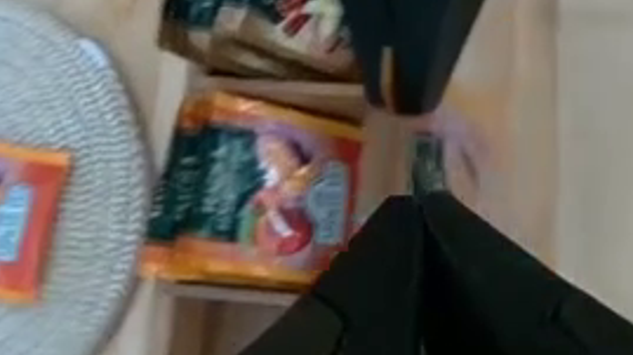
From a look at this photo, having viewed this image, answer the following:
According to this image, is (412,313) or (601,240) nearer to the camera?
(412,313)

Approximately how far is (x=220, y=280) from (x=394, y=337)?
8.61 inches

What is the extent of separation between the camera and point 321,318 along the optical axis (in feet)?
0.231

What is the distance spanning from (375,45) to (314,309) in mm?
50

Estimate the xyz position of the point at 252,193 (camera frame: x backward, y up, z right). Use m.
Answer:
(-0.286, -0.006, -0.023)

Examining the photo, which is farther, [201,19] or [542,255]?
[542,255]

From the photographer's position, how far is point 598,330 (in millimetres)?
67

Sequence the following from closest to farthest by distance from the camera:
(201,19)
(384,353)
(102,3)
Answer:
1. (384,353)
2. (201,19)
3. (102,3)

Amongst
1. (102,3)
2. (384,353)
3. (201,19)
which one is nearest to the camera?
(384,353)

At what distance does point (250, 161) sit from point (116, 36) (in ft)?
0.371

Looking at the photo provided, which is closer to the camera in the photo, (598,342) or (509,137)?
(598,342)

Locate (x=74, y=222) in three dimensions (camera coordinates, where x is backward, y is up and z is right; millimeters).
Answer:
(-334, -18, -103)

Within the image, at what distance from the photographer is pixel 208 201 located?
281mm

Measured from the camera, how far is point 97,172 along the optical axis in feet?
1.101

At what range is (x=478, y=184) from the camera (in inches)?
12.28

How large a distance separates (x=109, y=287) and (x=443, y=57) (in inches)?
9.72

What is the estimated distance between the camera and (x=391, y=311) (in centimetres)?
7.2

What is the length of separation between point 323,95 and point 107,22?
13.3 cm

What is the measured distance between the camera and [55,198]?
1.093 ft

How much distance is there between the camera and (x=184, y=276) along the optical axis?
276mm

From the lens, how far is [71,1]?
14.29 inches

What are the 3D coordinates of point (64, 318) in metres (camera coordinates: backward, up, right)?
(-0.328, -0.058, -0.104)

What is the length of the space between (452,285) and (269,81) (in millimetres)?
214
